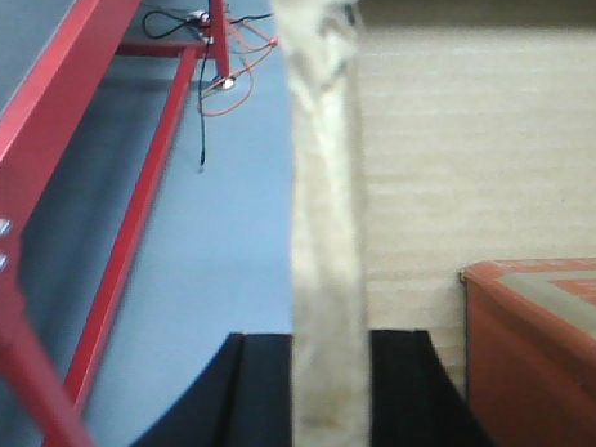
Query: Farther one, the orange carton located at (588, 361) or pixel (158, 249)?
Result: pixel (158, 249)
